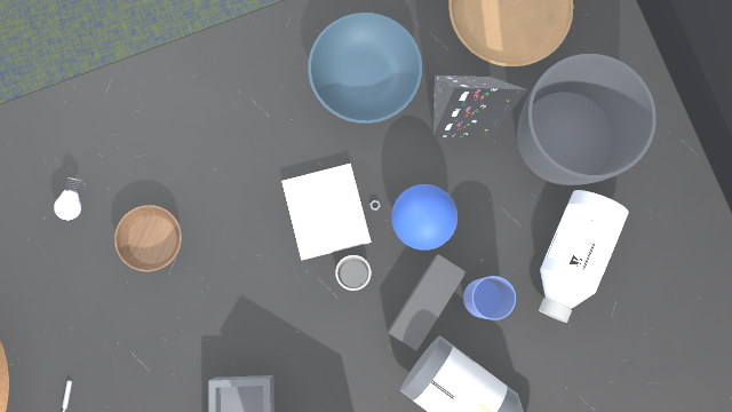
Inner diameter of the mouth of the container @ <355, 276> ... 3.2 centimetres
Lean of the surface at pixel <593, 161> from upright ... 90°
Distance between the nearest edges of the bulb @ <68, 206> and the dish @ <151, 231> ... 4.5 centimetres
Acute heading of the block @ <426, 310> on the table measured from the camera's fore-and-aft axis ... 30°
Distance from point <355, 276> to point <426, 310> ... 8.5 centimetres
